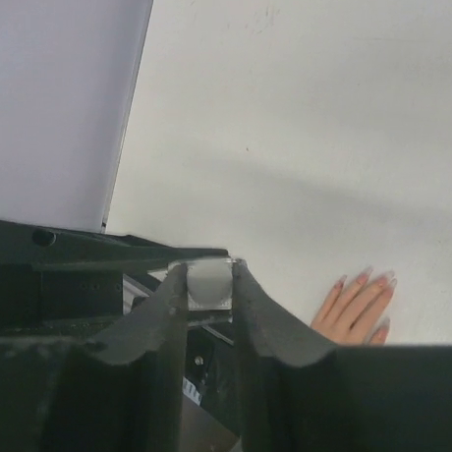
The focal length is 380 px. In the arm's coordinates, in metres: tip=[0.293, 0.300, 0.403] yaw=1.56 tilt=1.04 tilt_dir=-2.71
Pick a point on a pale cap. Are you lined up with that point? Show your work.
Pale cap: at (209, 284)
Going straight down, the gripper lands at: (403, 242)
Error right in the picture ≈ 0.013 m (as if seen from straight overhead; perspective puts the point's pixel left of the landing spot)
Error up in the picture ≈ -0.003 m
Picture right, in the arm's axes = (cos(yaw), sin(yaw)) = (cos(1.56), sin(1.56)) = (0.011, 1.000)
Picture up, in the arm's axes = (-sin(yaw), cos(yaw)) = (-1.000, 0.011)
Move = error right * picture right + error up * picture up = 0.013 * (0.011, 1.000) + (-0.003) * (-1.000, 0.011) = (0.003, 0.013) m
New position = tip + move = (0.293, 0.300) + (0.003, 0.013) = (0.296, 0.313) m
Distance to move = sqrt(0.003^2 + 0.013^2) = 0.013 m
Lined up (within 0.02 m)? 0.013 < 0.02, so yes
